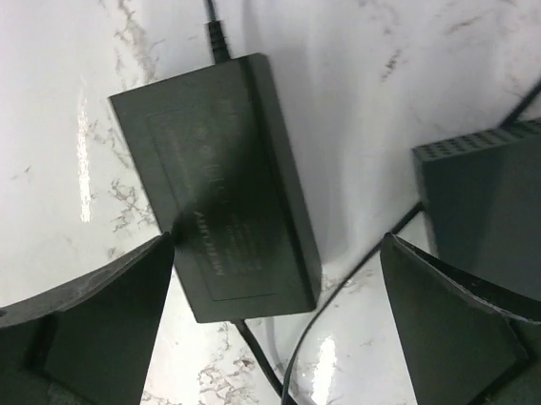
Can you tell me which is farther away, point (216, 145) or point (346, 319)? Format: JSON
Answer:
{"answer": "point (346, 319)"}
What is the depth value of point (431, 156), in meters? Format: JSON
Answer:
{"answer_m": 0.14}
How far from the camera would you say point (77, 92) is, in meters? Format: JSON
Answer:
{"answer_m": 0.18}
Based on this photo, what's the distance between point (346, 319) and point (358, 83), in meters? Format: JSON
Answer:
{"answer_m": 0.12}
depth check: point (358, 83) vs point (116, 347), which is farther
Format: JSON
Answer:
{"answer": "point (358, 83)"}
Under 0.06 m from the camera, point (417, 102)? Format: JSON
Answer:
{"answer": false}
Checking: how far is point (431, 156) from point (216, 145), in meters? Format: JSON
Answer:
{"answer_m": 0.08}
